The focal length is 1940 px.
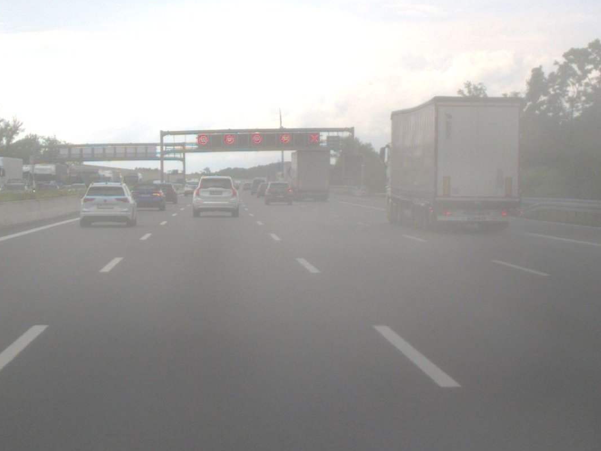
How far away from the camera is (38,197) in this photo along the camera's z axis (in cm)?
6856

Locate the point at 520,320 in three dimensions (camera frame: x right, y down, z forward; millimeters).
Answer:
(2356, 1010, 20941)

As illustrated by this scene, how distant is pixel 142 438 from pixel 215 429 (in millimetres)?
600

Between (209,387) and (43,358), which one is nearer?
(209,387)

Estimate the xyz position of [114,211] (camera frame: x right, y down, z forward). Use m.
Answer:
(-5.84, -0.43, 60.87)

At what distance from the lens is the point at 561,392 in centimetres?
1396

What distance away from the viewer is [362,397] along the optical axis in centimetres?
1373

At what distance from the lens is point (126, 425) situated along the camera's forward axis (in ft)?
39.1

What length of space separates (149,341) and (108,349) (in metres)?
0.85

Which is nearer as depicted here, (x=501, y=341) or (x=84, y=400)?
(x=84, y=400)

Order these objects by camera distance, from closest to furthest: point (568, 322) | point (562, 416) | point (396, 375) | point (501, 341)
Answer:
point (562, 416), point (396, 375), point (501, 341), point (568, 322)

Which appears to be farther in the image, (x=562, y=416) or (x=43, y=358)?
(x=43, y=358)

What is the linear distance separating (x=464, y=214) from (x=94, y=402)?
43168 mm

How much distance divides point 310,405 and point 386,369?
109 inches

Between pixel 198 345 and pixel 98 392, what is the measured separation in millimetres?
4238

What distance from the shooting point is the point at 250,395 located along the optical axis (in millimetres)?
13625

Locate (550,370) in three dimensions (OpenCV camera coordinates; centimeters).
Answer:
(201, 116, 1570)

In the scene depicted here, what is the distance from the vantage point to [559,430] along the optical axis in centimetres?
1196

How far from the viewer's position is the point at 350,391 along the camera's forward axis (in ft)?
45.7

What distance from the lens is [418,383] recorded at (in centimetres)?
1448

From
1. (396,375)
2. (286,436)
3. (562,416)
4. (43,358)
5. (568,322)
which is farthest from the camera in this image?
(568,322)

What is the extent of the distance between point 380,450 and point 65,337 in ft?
27.1

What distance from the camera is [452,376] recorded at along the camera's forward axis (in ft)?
49.4
